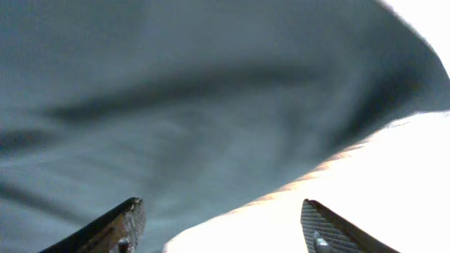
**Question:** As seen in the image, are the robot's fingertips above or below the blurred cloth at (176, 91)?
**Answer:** The robot's fingertips appear below the blurred cloth at (176, 91) in the image.

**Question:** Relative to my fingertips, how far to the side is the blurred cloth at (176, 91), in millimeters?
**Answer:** Compared with the fingertips, the blurred cloth at (176, 91) sits off to the side by 28 mm to the left.

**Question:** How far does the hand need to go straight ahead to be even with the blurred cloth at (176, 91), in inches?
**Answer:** Along where the gripper points, the separation between its tips and the blurred cloth at (176, 91) is 2.3 in.

